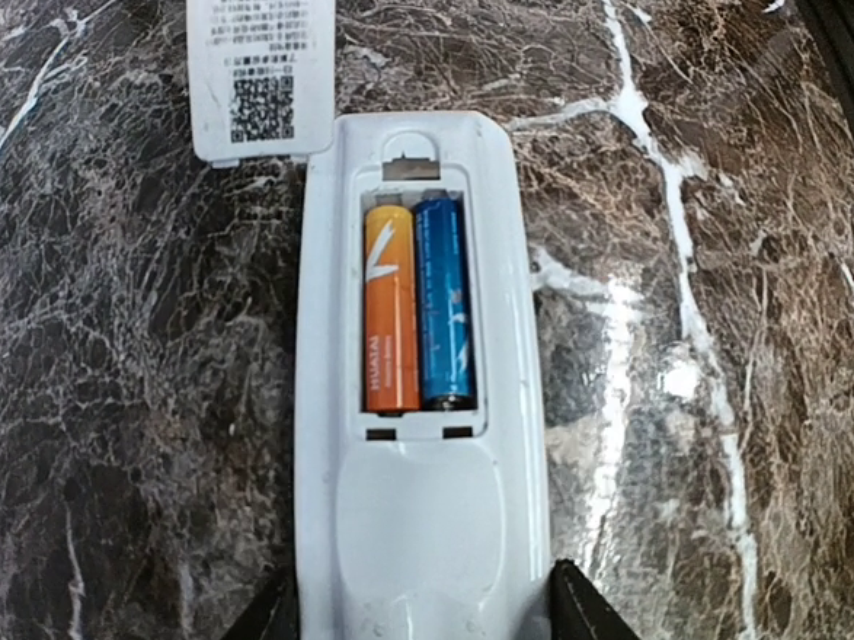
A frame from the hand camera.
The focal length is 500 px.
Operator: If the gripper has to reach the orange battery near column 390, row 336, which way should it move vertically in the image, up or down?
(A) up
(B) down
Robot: (A)
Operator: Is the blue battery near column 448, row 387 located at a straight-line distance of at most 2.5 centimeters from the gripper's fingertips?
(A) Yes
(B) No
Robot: (B)
